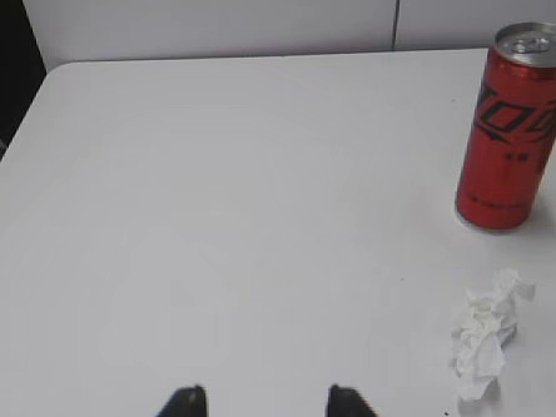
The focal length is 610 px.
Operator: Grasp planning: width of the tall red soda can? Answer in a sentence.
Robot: Measured across, the tall red soda can comes to 0.054 m.
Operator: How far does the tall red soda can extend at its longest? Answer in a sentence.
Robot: The length of the tall red soda can is about 0.144 m.
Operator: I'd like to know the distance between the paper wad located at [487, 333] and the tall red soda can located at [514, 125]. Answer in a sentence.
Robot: The distance from the paper wad to the tall red soda can is 0.137 m.
